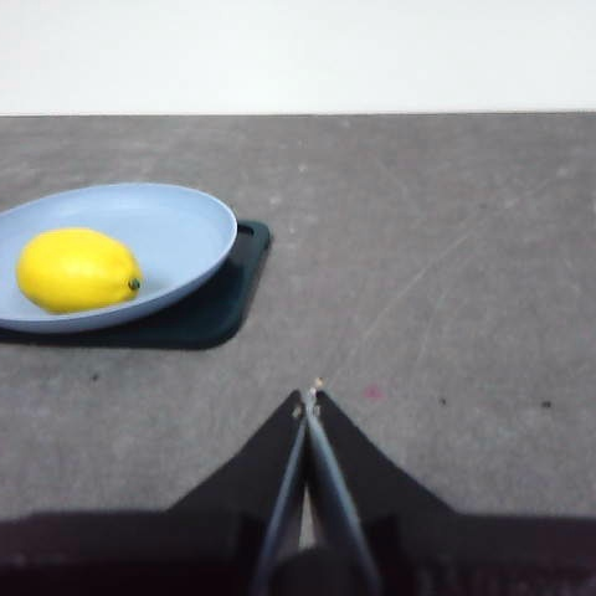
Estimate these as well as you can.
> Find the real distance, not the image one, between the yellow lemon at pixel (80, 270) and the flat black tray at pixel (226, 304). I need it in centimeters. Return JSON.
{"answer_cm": 9.3}
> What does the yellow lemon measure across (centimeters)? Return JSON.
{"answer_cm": 7.0}
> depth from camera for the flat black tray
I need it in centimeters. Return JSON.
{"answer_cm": 37.2}
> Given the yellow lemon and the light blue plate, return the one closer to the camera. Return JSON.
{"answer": "yellow lemon"}
